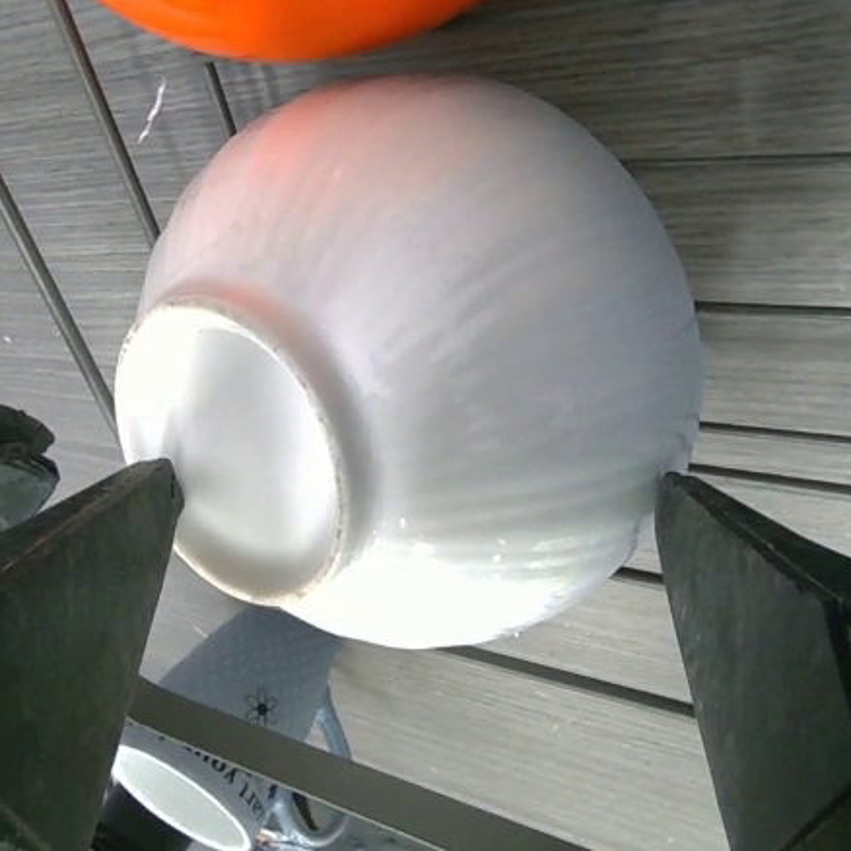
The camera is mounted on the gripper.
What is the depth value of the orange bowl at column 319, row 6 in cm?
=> approximately 12.3 cm
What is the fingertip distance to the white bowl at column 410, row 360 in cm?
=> approximately 3.2 cm
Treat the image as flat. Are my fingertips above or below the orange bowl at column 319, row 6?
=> below
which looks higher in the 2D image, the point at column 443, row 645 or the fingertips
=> the fingertips
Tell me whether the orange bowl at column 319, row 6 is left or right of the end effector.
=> left
